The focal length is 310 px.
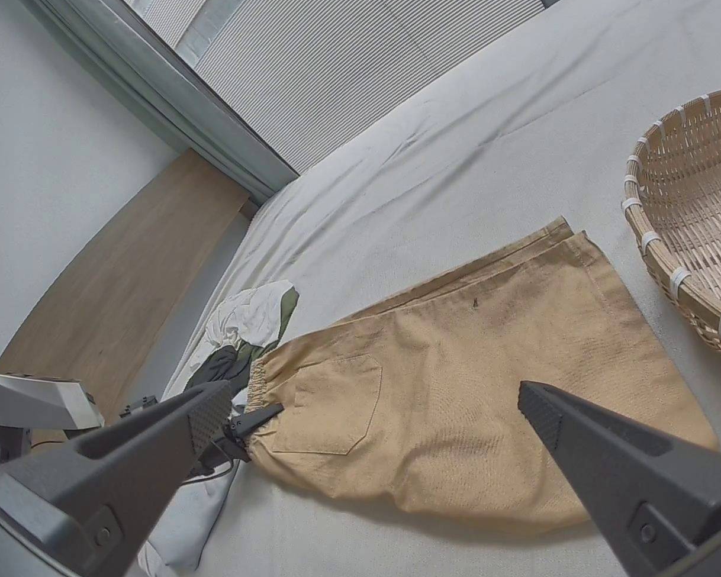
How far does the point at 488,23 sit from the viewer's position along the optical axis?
81.0cm

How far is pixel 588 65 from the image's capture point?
36.4 cm

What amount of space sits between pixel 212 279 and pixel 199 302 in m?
0.122

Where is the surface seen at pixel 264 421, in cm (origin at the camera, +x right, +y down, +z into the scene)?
(-13.0, 18.2, 40.2)

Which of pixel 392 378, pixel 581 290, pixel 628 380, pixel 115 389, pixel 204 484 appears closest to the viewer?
pixel 628 380

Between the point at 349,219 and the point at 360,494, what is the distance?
20.85 inches

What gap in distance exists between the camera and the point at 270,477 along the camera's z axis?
0.391 metres

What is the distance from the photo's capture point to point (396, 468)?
0.244 meters

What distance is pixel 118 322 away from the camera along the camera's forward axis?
87.5 cm

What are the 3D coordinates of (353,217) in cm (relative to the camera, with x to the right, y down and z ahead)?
(-1.5, -15.3, 65.3)

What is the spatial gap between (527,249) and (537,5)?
3.846 feet

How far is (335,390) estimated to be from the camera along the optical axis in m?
0.370

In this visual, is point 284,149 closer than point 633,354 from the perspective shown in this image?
No

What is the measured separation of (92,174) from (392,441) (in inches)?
56.46

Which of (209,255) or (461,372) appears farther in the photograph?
(209,255)

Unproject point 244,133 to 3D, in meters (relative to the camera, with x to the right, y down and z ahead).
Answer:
(-0.532, -0.680, 1.219)

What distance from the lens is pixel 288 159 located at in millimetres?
1393

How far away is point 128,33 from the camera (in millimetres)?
831

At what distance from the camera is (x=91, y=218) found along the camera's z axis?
36.59 inches

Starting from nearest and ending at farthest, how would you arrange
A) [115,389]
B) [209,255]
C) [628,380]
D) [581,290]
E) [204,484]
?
[628,380]
[581,290]
[204,484]
[115,389]
[209,255]

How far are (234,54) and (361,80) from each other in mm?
589

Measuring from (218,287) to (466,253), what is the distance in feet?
3.294
